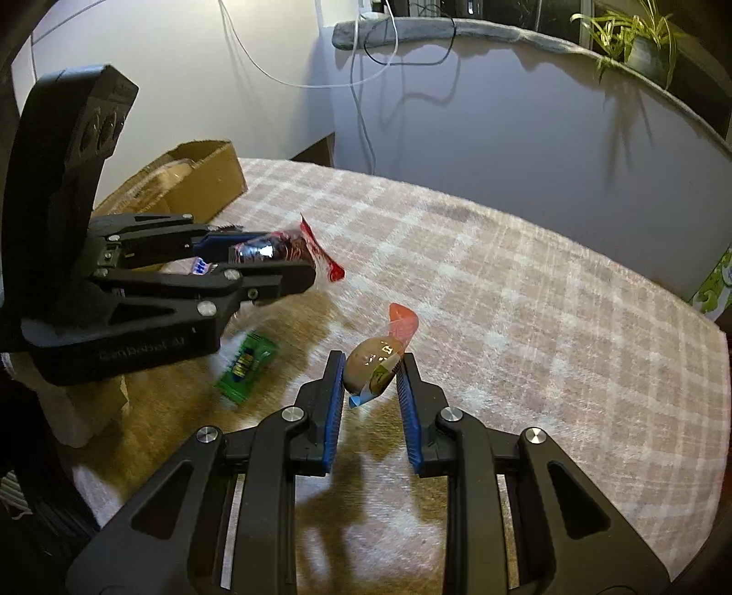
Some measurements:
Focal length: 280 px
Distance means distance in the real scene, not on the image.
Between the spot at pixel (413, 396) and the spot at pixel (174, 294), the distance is 9.3 centimetres.
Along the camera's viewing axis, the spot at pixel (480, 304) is 17.3 centimetres out.
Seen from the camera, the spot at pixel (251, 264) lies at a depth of 12.0 centimetres.
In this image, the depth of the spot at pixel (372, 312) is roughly 17.8 centimetres.
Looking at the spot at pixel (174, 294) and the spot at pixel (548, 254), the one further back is the spot at pixel (548, 254).
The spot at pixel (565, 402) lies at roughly 12.5 centimetres from the camera.
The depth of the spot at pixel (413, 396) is 8.6 centimetres.
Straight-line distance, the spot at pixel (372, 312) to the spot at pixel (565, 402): 13.4 centimetres.
